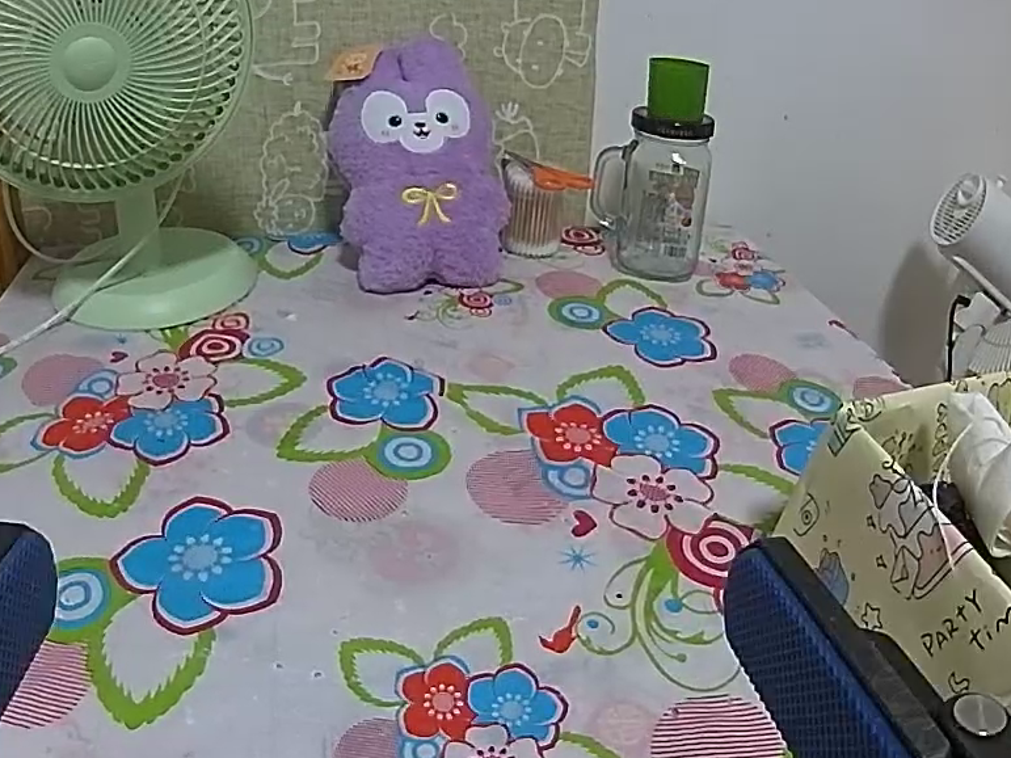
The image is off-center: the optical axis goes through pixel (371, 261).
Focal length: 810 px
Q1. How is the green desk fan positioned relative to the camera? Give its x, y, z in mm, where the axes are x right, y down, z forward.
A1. -178, -169, 454

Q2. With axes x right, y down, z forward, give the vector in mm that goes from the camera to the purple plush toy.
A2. 20, -130, 639

